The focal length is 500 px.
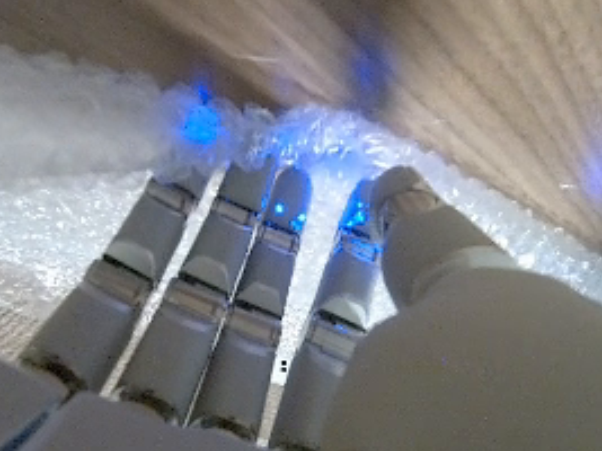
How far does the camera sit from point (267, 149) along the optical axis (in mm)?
138

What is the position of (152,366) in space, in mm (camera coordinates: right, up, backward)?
(-30, -27, -97)

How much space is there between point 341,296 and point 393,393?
7.0 centimetres

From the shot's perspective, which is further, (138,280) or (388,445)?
(138,280)

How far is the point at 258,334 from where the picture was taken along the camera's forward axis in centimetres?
11.3

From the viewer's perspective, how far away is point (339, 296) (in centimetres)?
12.3

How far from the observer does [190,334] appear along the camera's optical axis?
0.345 ft

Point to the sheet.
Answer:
[3, 136]

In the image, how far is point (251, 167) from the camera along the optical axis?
136mm

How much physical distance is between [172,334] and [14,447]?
0.151 feet

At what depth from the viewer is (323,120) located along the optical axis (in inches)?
5.48

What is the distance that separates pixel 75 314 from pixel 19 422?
0.116ft

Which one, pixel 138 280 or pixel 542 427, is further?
pixel 138 280

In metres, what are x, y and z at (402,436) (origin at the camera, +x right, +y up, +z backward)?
(0.010, -0.020, -0.050)

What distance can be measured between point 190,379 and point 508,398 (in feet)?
0.222

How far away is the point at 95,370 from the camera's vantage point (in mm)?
89

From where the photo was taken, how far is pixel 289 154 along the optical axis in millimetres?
141
